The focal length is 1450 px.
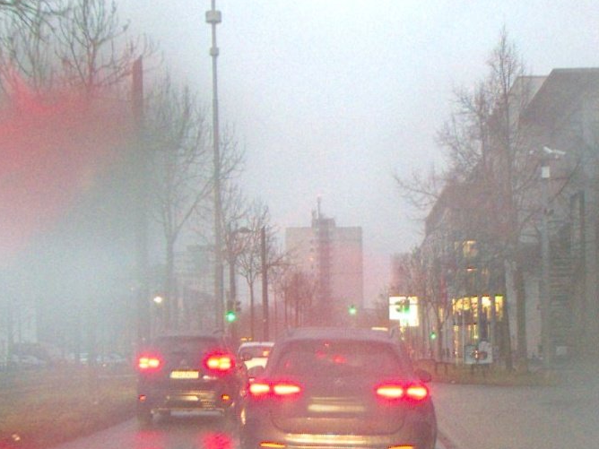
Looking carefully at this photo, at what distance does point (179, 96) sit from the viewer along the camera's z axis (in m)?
46.2

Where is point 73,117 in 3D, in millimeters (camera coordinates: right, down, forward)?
(-5078, -2263, 33284)

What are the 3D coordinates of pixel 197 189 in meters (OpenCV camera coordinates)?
(-3.21, -1.04, 46.23)

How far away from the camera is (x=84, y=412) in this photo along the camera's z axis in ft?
87.2

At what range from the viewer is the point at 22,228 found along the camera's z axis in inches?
2871

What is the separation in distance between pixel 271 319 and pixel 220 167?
32760 millimetres

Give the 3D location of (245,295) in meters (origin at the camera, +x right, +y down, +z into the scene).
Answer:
(-0.48, 0.60, 12.86)

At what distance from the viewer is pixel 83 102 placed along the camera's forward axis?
32587 mm

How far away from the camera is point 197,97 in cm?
4620

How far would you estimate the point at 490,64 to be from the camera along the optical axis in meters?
52.0

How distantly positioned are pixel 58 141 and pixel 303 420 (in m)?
20.8

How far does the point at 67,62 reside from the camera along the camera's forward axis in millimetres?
34284

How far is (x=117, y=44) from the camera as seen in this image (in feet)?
109

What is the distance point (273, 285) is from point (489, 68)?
132ft

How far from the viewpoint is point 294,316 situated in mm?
12903
